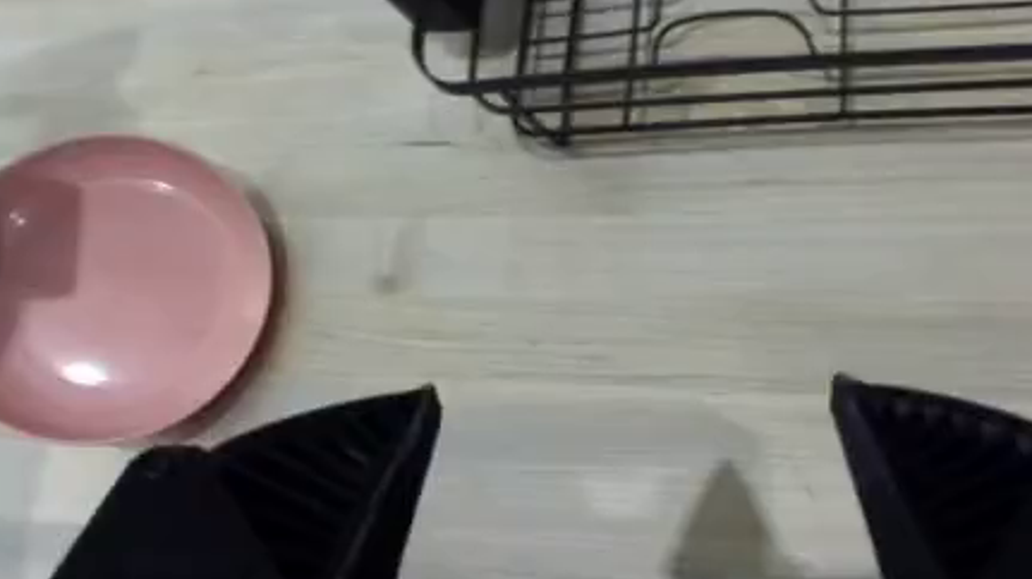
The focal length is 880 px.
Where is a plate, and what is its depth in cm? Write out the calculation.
Position in the image: (99, 336)
Endpoints: (100, 137), (100, 441)
Size in the image = 441 - 137 = 304 px
True size: about 18.4 cm
Distance = focal length * true size / size in the image = 880 * 18.4 / 304 = 53.3 cm
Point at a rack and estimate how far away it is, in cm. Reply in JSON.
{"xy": [700, 13], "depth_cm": 48.0}
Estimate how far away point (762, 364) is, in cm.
42.5
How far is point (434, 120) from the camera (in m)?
0.507
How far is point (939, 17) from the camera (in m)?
0.446
